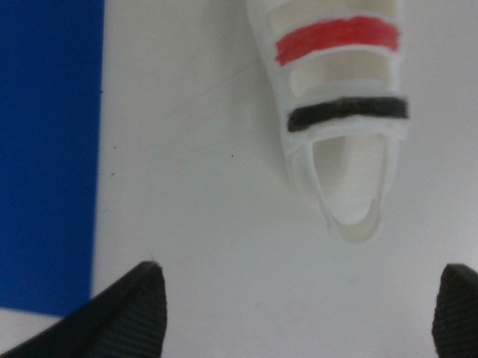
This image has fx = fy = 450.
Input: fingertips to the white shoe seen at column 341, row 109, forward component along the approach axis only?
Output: Approx. 4 centimeters.
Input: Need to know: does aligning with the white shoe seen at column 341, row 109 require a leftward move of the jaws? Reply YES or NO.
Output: NO.
